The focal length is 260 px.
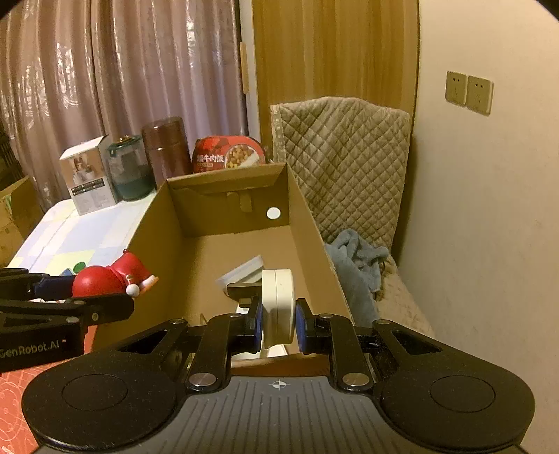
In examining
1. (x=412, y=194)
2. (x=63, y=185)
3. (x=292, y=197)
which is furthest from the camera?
(x=63, y=185)

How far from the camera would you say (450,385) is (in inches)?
1.86

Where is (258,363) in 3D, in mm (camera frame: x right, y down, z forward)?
(-13, 81, 161)

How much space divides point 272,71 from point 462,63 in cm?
51.5

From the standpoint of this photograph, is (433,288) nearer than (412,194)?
Yes

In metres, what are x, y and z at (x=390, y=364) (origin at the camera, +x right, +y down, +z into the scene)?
(0.033, 0.036, 0.066)

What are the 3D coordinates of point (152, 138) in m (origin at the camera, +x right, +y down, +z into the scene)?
(-0.298, -0.245, 0.539)

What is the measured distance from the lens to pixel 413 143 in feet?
2.48

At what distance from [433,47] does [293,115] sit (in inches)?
19.33

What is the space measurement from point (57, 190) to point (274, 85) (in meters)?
1.79

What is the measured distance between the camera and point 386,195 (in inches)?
30.03

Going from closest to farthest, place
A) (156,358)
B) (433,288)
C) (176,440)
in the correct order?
1. (176,440)
2. (156,358)
3. (433,288)

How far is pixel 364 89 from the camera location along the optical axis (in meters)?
0.64

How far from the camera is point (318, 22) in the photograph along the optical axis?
1.658 ft

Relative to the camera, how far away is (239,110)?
4.450ft

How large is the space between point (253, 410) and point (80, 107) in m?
1.85

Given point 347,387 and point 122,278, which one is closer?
point 347,387

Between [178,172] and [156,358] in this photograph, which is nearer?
[156,358]

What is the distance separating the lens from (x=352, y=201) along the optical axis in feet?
2.51

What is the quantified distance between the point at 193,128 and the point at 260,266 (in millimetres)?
1325

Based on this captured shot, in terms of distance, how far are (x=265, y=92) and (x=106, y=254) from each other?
55.6 centimetres

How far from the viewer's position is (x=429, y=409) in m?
0.04

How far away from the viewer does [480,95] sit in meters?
0.41
